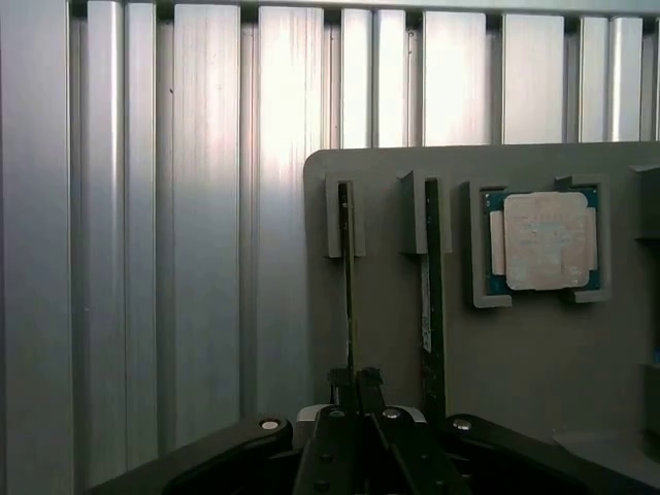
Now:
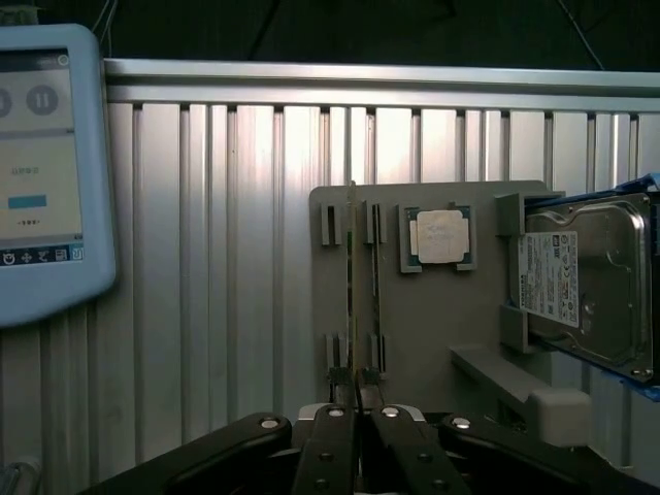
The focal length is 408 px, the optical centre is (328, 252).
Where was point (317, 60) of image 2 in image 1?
hidden
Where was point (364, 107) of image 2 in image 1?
[402, 11]
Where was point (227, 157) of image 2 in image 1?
[157, 100]
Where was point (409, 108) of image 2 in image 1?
[482, 14]
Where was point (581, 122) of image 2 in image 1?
out of view
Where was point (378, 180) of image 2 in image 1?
[428, 141]
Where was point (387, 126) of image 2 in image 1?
[443, 44]
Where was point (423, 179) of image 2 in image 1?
[506, 139]
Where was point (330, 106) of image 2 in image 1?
[342, 8]
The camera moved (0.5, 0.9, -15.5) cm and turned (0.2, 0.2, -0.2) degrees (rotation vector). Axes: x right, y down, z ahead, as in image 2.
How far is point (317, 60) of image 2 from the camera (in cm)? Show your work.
Same point in image 1: hidden, so can't triangulate
Depth by eye ≈ 116.4 cm
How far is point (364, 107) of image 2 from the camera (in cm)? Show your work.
Same point in image 1: (402, 11)
Lens distortion: small
With the camera's turn undone = (402, 11) rotated by (-0.2, -0.2, 0.2) degrees = (401, 13)
Shift in y = 13 - 107 = -94 px
Pixels from centre = 13 - 252 = -239 px
Depth = (focal length * move down - pixels from centre * move ahead) / shift = (408 * 0.9 - (-239) * (-15.5)) / (-94) = (367.2 - 3704.5) / (-94) = -3337.3 / (-94) = 35.5 cm
